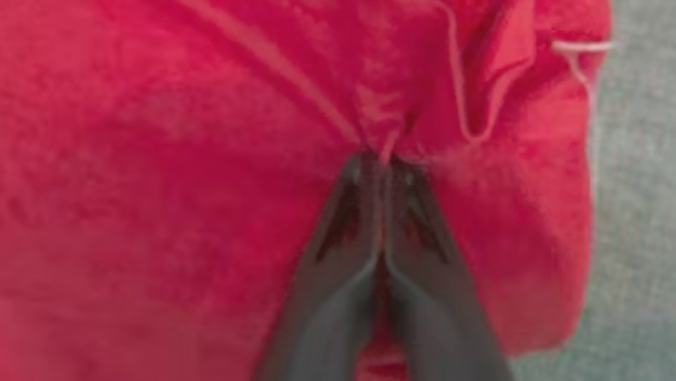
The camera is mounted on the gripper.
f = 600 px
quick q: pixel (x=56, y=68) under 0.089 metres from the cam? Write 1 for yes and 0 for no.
0
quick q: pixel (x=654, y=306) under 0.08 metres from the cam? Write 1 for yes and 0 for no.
0
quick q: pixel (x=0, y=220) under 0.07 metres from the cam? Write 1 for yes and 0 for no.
0
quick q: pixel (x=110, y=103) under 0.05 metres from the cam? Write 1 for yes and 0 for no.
0
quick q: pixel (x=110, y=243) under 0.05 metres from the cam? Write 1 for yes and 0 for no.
0
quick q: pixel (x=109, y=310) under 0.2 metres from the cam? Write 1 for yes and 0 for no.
1
